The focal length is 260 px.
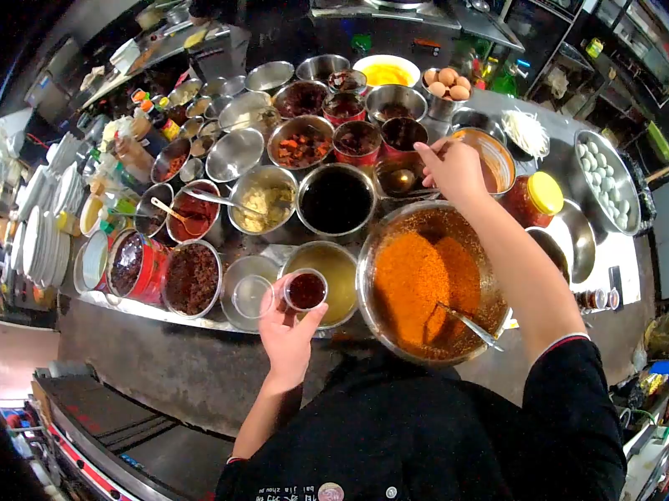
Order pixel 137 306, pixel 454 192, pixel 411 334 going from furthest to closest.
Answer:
pixel 137 306, pixel 411 334, pixel 454 192

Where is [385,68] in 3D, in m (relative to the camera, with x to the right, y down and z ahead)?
(0.150, -0.582, 0.660)

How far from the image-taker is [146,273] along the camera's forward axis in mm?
454

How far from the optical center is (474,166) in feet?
0.940

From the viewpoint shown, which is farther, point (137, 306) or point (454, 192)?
point (137, 306)

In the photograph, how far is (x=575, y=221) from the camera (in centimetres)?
49.6

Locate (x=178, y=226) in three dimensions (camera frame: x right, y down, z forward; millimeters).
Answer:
(-390, -60, 553)

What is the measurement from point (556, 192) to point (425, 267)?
34.1cm

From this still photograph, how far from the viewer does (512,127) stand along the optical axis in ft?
1.863

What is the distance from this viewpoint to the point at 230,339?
4.441 ft

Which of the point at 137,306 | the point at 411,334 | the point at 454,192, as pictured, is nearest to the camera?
the point at 454,192

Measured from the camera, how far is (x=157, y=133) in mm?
590

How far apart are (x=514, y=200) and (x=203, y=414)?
6.480ft

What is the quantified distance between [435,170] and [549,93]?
94.34 inches

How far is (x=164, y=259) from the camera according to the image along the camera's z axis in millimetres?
501

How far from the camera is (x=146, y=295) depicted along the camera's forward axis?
467 mm

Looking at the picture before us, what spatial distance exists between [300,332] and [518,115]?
0.852 meters

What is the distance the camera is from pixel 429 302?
19.33 inches

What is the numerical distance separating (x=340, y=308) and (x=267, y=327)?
9.96 inches

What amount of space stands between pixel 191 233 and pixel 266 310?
0.380 m

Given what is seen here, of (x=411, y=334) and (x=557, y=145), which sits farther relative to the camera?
(x=557, y=145)

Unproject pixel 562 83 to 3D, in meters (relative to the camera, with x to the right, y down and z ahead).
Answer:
(1.819, -1.416, 1.112)
